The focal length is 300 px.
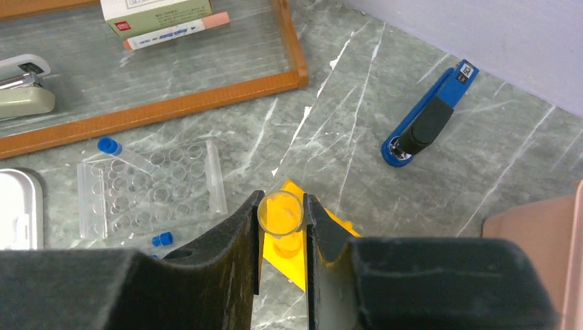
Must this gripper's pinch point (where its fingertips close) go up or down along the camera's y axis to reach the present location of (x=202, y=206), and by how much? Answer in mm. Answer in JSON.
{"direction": "down", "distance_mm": 28}

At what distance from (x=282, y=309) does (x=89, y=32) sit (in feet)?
1.300

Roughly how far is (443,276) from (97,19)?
0.468m

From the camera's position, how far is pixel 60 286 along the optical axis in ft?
0.102

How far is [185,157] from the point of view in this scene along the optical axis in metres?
0.333

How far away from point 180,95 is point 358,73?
8.60 inches

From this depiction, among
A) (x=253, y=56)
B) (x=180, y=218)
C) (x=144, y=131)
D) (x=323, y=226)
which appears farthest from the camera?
(x=253, y=56)

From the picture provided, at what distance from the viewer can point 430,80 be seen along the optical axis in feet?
1.238

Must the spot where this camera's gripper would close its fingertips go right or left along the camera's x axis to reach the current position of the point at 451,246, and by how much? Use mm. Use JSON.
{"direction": "right", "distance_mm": 23}

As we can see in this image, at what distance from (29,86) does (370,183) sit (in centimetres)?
37.1

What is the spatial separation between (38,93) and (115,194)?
0.408 ft

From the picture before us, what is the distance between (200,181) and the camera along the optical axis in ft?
1.078

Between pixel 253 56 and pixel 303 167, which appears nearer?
pixel 303 167

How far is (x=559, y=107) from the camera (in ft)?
1.250

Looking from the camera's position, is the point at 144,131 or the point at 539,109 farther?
the point at 539,109

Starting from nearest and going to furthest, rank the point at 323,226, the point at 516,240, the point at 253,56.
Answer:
1. the point at 323,226
2. the point at 516,240
3. the point at 253,56

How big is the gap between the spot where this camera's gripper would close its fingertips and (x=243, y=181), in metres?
0.191

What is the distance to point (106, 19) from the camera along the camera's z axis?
31.2 cm

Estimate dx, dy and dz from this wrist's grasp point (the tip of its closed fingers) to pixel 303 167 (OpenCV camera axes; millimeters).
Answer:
(13, -14, 191)

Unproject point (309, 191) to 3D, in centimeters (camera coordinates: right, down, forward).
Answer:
(1.4, 3.1, 33.4)

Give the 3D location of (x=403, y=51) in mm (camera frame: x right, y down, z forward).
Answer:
(138, -146, 386)

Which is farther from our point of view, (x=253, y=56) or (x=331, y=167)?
(x=253, y=56)

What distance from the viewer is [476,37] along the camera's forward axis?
355 millimetres

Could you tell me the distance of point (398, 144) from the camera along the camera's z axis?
338 millimetres

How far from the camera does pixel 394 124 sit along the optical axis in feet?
1.182

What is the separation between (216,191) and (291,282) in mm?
122

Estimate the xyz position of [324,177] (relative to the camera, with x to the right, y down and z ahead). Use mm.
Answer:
(32, 15, 339)
